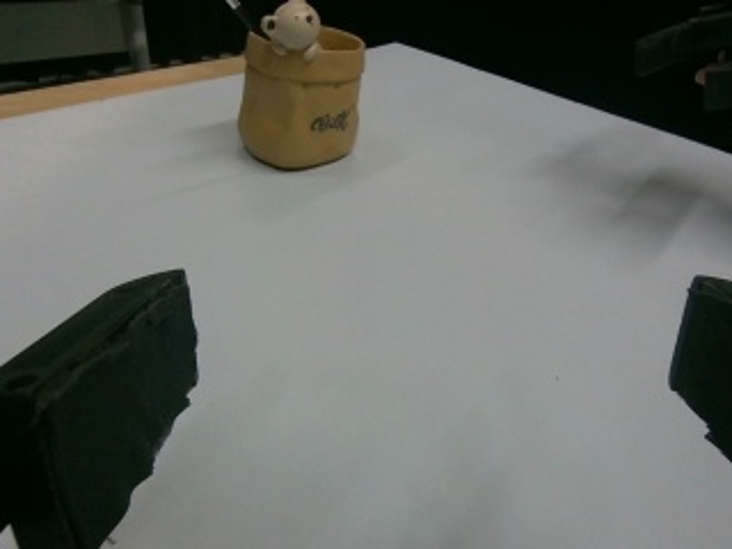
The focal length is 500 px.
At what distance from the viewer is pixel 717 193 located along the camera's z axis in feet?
1.33

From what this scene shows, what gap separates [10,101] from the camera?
41.7 cm

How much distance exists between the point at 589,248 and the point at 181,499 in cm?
26.4

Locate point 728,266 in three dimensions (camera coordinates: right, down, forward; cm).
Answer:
(23.8, -0.5, 31.4)

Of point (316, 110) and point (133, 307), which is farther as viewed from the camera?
point (316, 110)

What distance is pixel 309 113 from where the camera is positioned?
0.32 m

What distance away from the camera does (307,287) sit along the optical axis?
0.798 feet

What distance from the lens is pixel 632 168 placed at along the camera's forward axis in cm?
42.1

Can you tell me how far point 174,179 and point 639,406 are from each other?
0.28m

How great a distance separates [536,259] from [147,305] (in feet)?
0.83

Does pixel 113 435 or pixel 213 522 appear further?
pixel 213 522

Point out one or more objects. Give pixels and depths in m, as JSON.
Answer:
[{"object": "pot", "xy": [303, 104], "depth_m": 0.310}]

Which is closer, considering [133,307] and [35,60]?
[133,307]

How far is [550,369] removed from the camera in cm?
22.0

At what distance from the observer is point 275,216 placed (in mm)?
289

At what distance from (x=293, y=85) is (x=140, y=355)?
0.26 metres

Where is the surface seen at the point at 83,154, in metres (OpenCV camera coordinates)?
(-0.179, -0.076, 0.318)

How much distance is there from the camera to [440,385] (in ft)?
0.67
